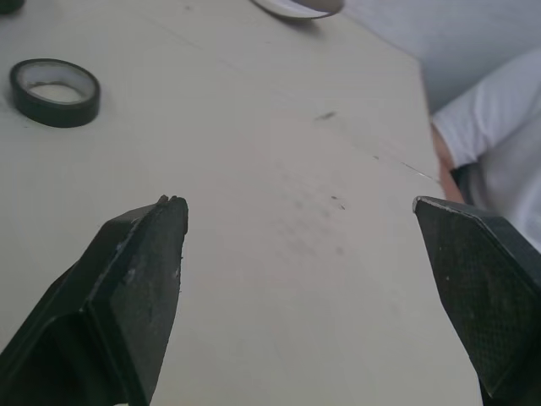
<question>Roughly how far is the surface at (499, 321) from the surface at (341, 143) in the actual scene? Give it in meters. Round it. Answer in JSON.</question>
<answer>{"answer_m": 0.28}</answer>
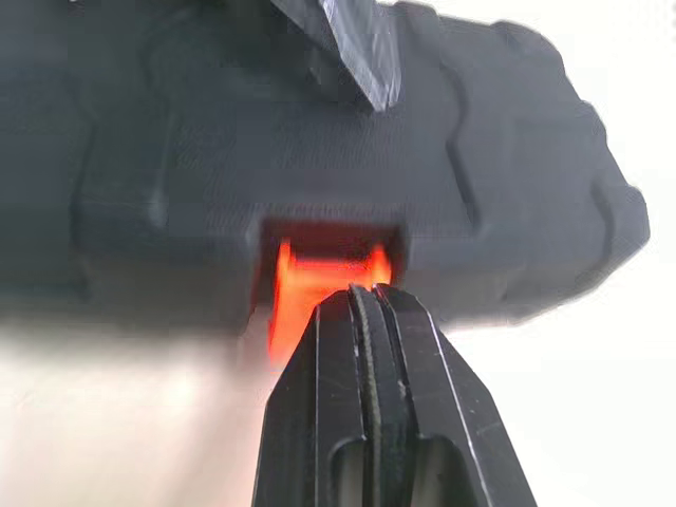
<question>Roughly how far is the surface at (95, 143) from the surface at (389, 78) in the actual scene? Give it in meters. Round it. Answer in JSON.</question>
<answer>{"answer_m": 0.08}</answer>
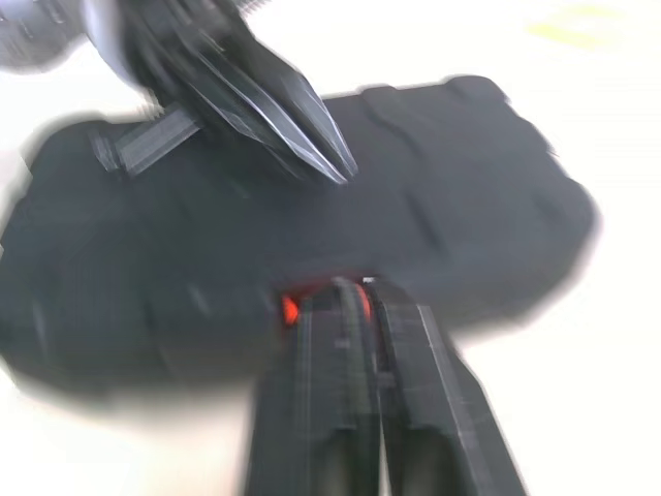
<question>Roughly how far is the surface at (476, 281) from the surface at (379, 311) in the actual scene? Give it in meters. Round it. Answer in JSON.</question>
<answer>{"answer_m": 0.08}</answer>
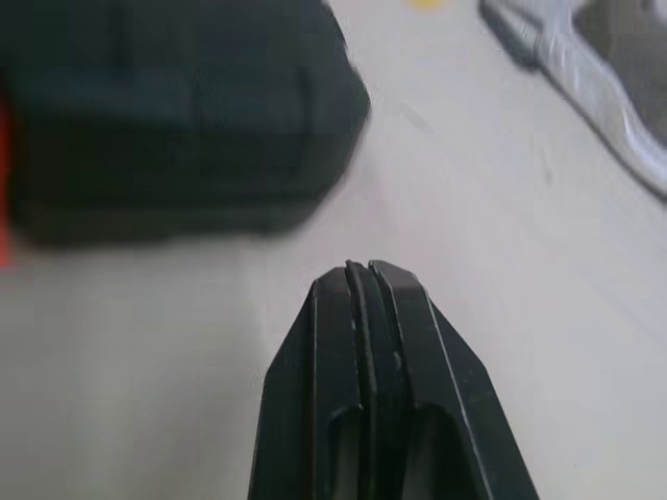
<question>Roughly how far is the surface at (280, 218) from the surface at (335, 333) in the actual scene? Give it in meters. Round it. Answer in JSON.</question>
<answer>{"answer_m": 0.09}</answer>
